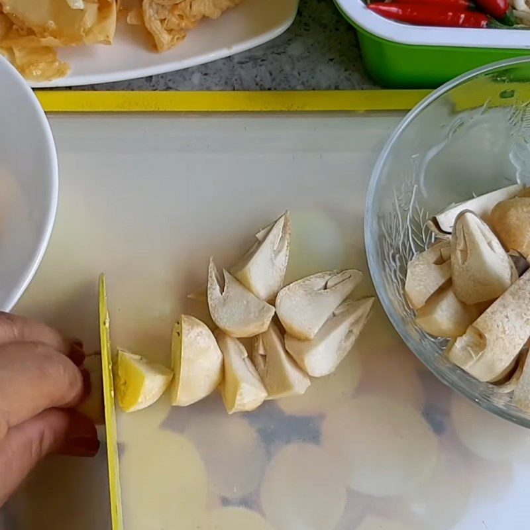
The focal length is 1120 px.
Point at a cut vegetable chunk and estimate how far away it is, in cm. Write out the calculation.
Pixel: (478, 262)
Opposite edges: (465, 211), (488, 299)
Size in the image = √((488 - 465)² + (299 - 211)²) = 91 px
Physical size ≈ 3.5 cm
Distance from the camera = focal length · physical size / size in the image = 1120 · 3.5 / 91 = 43.1 cm
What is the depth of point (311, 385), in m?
0.469
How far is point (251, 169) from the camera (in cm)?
50.7
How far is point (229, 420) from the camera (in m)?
0.463
